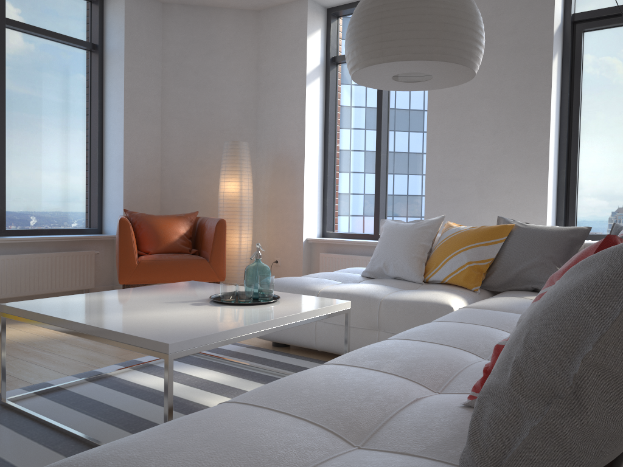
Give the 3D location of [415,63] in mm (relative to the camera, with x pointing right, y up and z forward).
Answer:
(416, 677, 2149)

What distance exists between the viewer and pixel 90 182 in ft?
18.0

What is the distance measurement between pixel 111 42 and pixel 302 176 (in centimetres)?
231

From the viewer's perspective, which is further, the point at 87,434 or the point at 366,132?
the point at 366,132

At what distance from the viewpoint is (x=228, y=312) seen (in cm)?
220

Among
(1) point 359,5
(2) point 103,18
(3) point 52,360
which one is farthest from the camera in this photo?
(2) point 103,18

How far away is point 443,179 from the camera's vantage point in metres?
4.59

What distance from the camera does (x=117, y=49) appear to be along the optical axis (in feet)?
17.4

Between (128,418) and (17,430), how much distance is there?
0.40 m

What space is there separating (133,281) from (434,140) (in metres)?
2.77

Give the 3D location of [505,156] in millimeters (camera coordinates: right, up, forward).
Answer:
(1545, 612, 4287)

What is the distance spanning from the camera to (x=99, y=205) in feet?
17.9

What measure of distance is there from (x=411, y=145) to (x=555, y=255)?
97.0 inches

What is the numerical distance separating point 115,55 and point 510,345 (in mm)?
5368

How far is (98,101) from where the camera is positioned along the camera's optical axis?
5.40 meters

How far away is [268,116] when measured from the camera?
569 centimetres

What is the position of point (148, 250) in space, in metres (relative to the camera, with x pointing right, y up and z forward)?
(-1.40, -0.15, 4.63)

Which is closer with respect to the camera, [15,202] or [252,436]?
[252,436]

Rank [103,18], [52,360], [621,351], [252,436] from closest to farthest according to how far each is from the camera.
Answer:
[621,351] < [252,436] < [52,360] < [103,18]

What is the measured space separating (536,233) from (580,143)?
1698 mm

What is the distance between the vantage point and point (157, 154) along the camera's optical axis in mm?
5593

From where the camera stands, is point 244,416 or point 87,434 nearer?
point 244,416

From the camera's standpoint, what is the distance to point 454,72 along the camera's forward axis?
2.27 metres
